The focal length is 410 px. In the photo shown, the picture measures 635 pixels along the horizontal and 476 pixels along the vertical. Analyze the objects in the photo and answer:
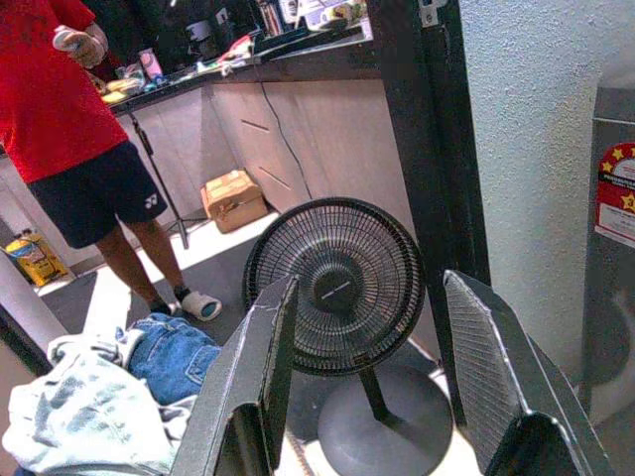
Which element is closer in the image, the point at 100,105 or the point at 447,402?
the point at 447,402

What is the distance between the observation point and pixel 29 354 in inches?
44.85

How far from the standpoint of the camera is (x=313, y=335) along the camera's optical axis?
0.759 meters

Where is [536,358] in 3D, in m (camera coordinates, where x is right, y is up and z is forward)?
(0.039, -0.022, 0.074)

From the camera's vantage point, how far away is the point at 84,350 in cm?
47.2

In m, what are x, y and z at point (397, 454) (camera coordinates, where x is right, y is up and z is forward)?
(0.172, -0.502, 0.928)

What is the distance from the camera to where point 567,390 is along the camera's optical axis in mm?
69

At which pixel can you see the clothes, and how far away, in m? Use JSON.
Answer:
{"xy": [79, 416], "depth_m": 0.437}

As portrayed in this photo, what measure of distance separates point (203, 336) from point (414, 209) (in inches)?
14.77

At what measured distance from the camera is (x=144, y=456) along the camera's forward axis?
408 millimetres

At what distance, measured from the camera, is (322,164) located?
1.140m

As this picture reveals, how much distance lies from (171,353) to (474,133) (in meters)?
0.473

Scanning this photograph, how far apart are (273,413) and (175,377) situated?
0.460 metres

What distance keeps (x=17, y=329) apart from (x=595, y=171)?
1.373 meters

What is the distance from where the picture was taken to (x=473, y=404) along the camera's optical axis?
0.087 meters

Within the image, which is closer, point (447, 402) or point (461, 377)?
point (461, 377)

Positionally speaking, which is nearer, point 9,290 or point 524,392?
point 524,392

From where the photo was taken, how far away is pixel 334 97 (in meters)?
0.877
